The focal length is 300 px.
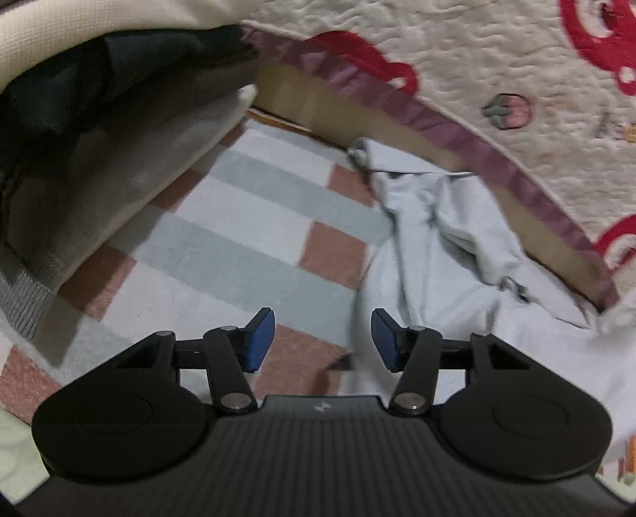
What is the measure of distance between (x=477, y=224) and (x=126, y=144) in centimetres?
39.2

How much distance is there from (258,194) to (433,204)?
240 millimetres

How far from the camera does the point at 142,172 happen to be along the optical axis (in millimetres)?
191

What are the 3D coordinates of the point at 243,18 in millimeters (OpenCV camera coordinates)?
(-77, -224, 222)

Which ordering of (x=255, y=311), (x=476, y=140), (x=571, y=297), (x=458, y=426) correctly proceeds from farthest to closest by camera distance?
1. (x=571, y=297)
2. (x=476, y=140)
3. (x=255, y=311)
4. (x=458, y=426)

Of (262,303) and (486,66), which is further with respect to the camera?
(486,66)

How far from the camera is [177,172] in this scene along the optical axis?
10.00 inches

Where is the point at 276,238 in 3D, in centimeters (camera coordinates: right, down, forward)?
(-4.4, -0.8, 29.1)

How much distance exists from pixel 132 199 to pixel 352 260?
219 mm

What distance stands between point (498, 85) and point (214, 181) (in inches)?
15.52

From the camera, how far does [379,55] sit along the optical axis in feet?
1.041

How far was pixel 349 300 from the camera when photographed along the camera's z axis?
0.276 m

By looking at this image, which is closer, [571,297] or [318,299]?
[318,299]

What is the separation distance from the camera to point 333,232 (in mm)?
324

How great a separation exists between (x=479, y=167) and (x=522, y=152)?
0.254 ft

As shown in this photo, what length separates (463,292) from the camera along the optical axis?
0.335 m

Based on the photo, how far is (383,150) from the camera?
1.335ft

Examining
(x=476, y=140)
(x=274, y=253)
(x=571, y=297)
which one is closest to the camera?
(x=274, y=253)

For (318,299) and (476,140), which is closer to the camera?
(318,299)

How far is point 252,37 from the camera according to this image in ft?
1.039

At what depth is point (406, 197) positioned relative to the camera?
391 millimetres

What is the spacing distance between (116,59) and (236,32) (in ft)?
0.595

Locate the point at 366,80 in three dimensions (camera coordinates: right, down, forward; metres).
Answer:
(0.059, -0.217, 0.343)
